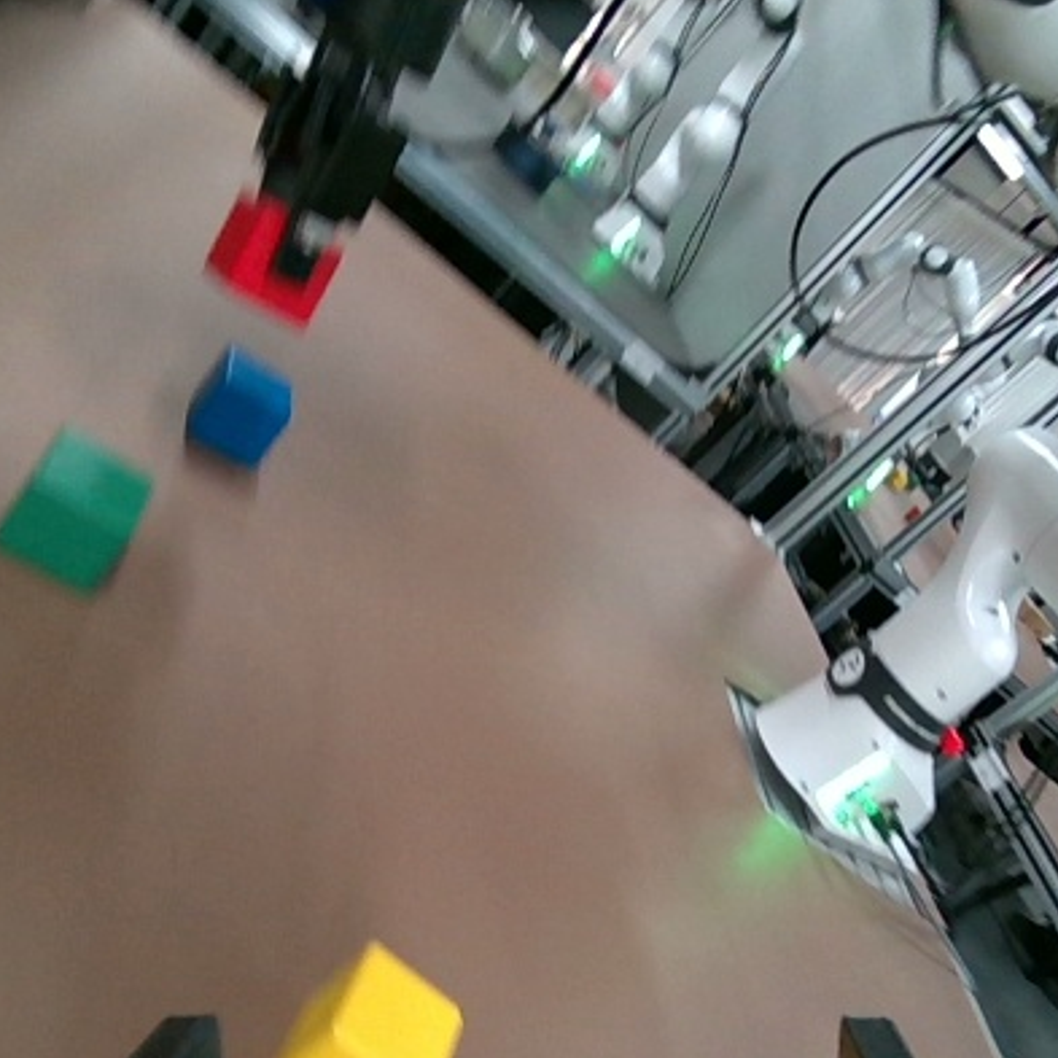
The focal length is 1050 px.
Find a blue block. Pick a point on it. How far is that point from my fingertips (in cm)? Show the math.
Where the fingertips would meet: pixel (535, 1036), depth ≈ 16.4 cm
Blue block: pixel (235, 407), depth ≈ 67.9 cm
Forward = object depth − fingertip depth = 67.9 − 16.4 = 51.5 cm
Right of the fingertips ≈ -22.8 cm
Down from the fingertips ≈ -21.5 cm
Distance = √(forward² + right² + down²) = √(51.5² + (-22.8)² + (-21.5)²) = 60.3 cm
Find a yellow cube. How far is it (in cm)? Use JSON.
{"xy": [364, 1051], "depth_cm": 38.7}
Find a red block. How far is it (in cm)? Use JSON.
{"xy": [270, 251], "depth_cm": 55.7}
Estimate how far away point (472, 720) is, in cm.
69.8
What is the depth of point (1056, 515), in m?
0.921
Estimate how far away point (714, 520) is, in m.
1.552
